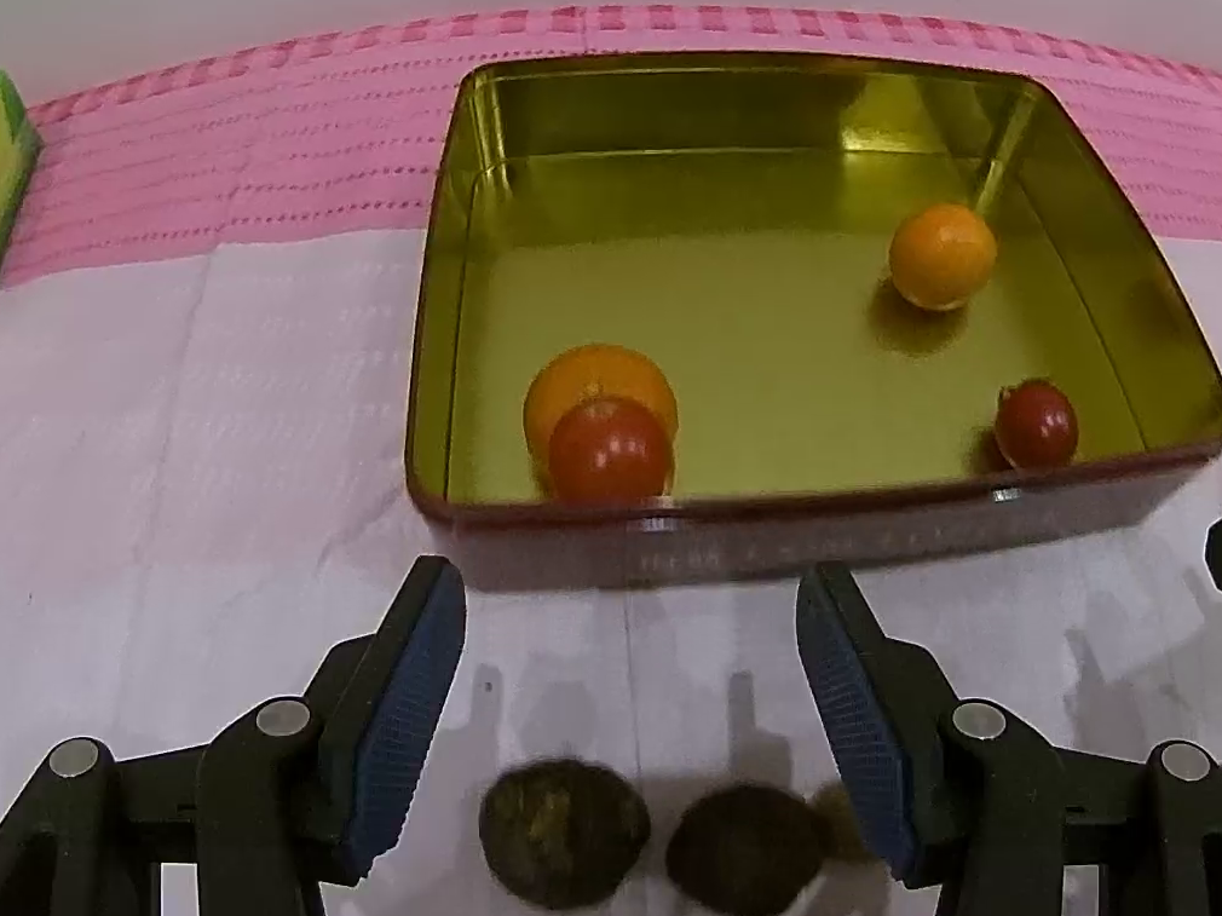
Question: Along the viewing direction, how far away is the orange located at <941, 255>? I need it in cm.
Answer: Roughly 23.5 centimetres.

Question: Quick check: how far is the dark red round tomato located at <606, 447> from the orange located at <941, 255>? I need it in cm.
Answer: Close to 14.2 centimetres.

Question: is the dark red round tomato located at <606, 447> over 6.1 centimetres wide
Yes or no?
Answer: no

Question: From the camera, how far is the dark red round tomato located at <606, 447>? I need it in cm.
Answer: 16.6 centimetres.

